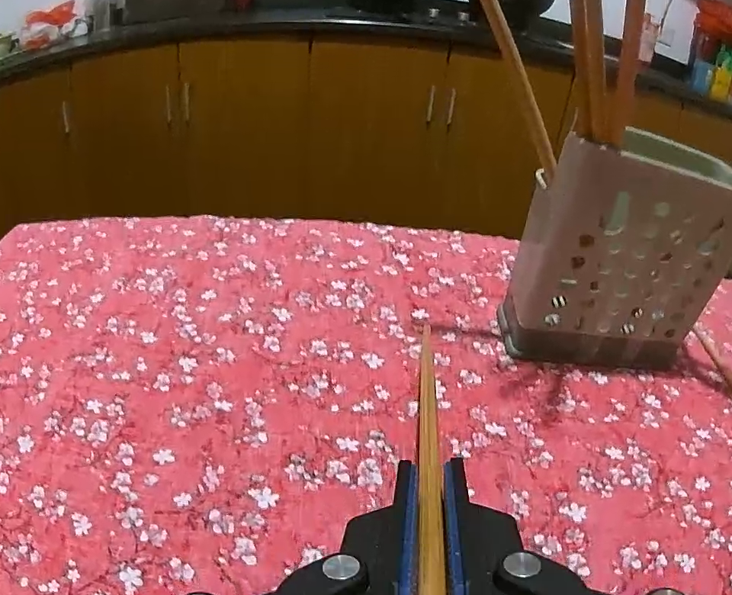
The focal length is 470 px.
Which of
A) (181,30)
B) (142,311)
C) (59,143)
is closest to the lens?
(142,311)

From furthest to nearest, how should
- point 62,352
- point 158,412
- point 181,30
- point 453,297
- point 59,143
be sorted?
point 59,143 > point 181,30 > point 453,297 > point 62,352 > point 158,412

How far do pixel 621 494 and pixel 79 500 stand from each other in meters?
0.272

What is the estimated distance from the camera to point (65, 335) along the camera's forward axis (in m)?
0.273

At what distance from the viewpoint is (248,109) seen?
1.252 meters

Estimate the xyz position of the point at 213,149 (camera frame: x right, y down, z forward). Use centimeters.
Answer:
(-46.1, -44.8, 131.5)

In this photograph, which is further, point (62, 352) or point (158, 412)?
point (62, 352)

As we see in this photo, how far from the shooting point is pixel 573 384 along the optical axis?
0.265m

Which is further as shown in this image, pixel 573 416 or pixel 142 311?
pixel 142 311

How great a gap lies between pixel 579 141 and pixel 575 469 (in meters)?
0.165

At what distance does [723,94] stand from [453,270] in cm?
195.6

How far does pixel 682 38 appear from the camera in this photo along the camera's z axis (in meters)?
1.516

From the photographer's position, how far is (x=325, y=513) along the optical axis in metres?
0.191

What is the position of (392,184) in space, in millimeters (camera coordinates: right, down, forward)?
(74, -344, 1410)

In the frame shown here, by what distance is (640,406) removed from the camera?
252mm

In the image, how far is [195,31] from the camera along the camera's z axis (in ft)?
3.613

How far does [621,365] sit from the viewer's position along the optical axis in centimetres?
28.1

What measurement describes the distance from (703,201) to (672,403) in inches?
5.36

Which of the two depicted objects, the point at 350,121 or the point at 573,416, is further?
the point at 350,121

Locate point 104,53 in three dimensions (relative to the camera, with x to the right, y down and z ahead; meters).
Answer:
(-0.791, -0.736, 1.098)

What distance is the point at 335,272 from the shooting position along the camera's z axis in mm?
342

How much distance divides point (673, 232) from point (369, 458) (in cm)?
20.6

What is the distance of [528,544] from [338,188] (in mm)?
1319
